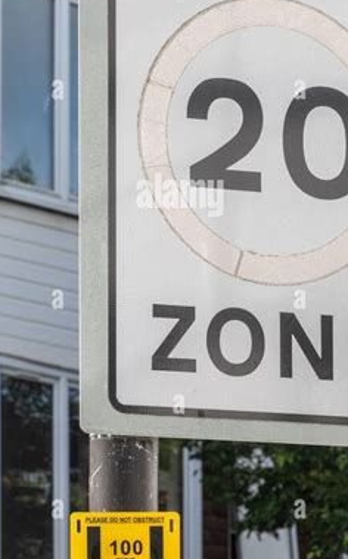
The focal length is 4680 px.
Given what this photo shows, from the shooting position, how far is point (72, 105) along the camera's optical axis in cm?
4467

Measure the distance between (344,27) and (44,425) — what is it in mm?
34495

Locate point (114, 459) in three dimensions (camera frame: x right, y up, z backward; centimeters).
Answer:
(-10, -31, -802)

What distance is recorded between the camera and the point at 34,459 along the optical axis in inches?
1657

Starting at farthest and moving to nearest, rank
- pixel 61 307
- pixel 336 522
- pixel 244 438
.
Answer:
pixel 61 307
pixel 336 522
pixel 244 438

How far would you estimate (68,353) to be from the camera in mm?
43073

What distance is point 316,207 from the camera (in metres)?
7.81

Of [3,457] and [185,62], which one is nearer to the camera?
[185,62]

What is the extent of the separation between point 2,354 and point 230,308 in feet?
112

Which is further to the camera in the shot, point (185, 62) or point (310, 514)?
point (310, 514)

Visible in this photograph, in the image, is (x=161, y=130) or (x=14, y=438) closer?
(x=161, y=130)

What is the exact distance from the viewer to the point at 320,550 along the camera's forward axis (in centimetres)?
3833

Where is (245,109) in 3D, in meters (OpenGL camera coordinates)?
(0.12, 0.28, -7.80)

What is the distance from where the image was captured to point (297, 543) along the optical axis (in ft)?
166

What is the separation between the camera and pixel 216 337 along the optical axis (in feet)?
25.2

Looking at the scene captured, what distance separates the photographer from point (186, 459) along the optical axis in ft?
151

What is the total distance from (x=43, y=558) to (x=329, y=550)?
15.6 ft

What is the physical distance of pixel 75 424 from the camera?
43.6m

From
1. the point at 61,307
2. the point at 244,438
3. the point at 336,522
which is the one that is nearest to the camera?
the point at 244,438

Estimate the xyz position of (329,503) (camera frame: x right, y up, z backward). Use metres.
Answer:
(1.25, -1.80, -37.49)

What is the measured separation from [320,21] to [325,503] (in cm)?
2980

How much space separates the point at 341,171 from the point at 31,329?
34696mm

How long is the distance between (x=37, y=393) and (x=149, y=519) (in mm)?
34559
